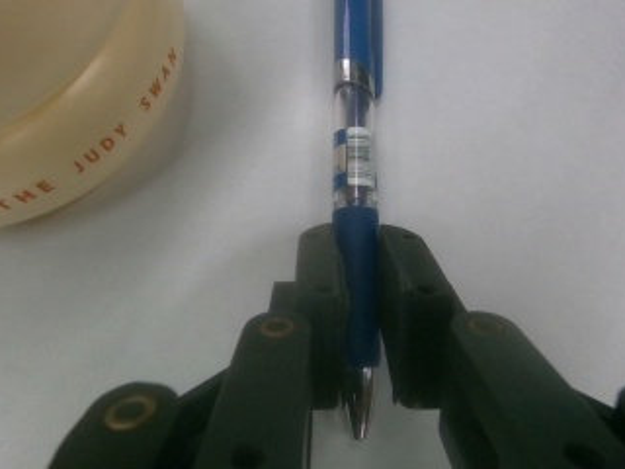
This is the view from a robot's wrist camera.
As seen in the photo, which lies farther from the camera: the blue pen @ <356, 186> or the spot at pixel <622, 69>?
The spot at pixel <622, 69>
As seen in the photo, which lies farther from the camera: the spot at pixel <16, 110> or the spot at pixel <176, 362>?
The spot at pixel <176, 362>
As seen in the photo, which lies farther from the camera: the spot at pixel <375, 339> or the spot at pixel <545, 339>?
The spot at pixel <545, 339>
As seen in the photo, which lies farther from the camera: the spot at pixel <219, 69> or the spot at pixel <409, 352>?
The spot at pixel <219, 69>
